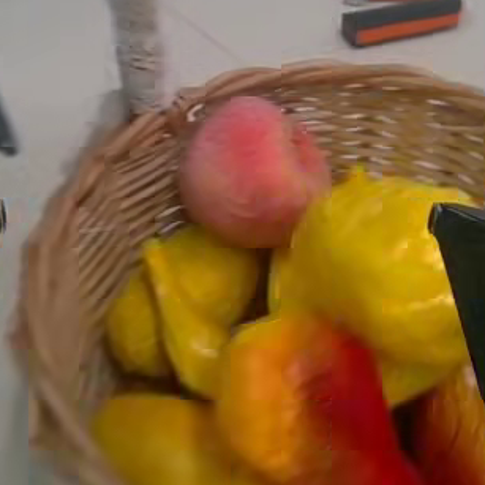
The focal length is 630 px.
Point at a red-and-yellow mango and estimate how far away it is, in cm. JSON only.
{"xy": [308, 403], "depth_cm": 16.4}
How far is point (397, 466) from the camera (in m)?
0.160
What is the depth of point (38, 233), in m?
0.199
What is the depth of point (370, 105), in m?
0.261
